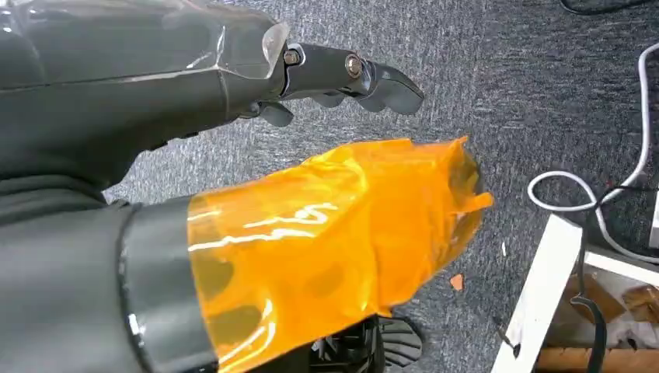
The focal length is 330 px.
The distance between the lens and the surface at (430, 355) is 25.8 inches.
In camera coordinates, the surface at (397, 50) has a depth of 26.6 inches.
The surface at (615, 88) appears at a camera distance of 20.5 inches.
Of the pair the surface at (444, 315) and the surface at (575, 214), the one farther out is the surface at (444, 315).
